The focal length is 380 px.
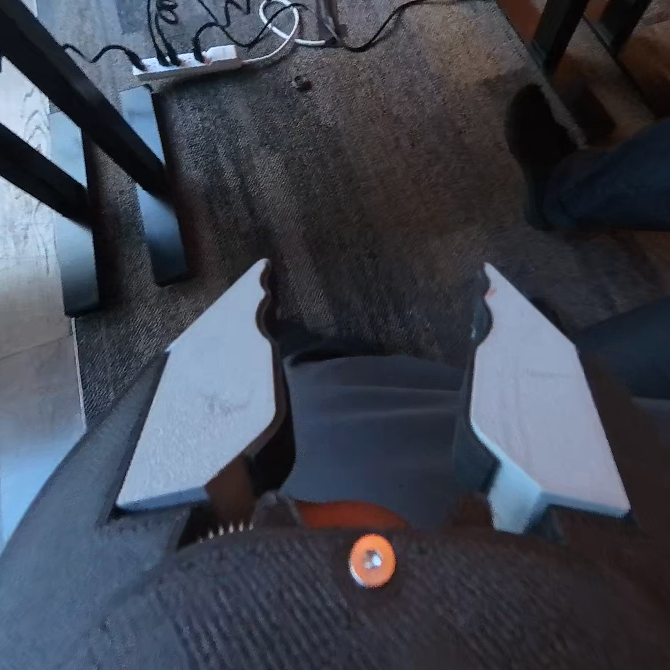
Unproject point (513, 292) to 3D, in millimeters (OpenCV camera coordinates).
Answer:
(53, -13, 105)

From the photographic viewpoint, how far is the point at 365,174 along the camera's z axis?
2.844ft

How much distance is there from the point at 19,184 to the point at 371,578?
3.346 ft

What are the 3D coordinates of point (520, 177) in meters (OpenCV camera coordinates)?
(0.442, -0.376, 0.811)

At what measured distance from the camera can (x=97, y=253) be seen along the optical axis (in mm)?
898

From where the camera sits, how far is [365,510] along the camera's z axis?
11.6cm

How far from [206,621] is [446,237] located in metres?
0.845

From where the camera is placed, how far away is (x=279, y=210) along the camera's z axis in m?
0.876

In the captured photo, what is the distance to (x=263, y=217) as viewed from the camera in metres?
0.877

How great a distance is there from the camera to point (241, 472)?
71mm

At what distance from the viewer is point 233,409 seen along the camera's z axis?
0.080 metres

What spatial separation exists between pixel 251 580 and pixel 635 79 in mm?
1278

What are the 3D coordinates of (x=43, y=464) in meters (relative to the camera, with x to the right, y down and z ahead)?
(-0.544, 0.235, 0.821)

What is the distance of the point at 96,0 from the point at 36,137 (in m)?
0.499

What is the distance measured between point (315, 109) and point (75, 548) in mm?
1058

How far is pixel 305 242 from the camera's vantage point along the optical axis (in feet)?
2.791

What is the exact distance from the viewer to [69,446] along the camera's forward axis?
2.697 feet
